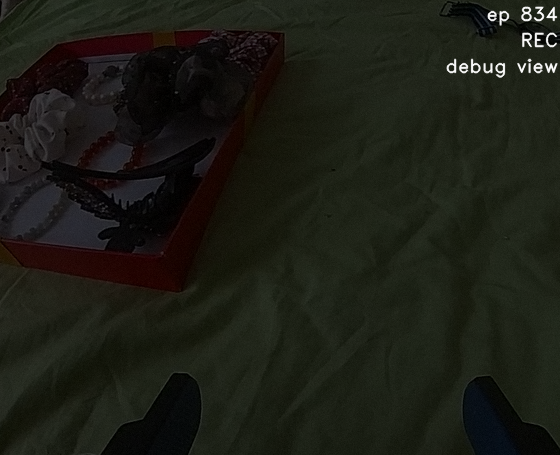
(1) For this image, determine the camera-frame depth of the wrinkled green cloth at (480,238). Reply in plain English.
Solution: That's 22.7cm.
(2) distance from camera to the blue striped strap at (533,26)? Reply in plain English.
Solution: Somewhere near 42.0cm.
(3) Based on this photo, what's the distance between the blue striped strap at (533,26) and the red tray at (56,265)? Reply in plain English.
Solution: Approximately 54.4cm.
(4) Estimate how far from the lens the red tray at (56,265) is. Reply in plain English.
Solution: About 22.6cm from the camera.
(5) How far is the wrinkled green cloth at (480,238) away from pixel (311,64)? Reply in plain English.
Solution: 22.5cm
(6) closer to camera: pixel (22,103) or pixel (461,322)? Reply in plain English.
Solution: Looks like pixel (461,322).
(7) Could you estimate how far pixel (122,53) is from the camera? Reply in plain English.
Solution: The depth is 41.2cm.
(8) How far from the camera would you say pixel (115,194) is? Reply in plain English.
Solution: 26.9cm, roughly.
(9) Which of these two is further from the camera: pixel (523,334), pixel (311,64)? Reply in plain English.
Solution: Pixel (311,64) is further.
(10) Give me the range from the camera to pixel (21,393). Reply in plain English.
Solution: The depth is 17.9cm.
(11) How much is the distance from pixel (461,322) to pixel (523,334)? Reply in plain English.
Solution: It's about 3.2cm.
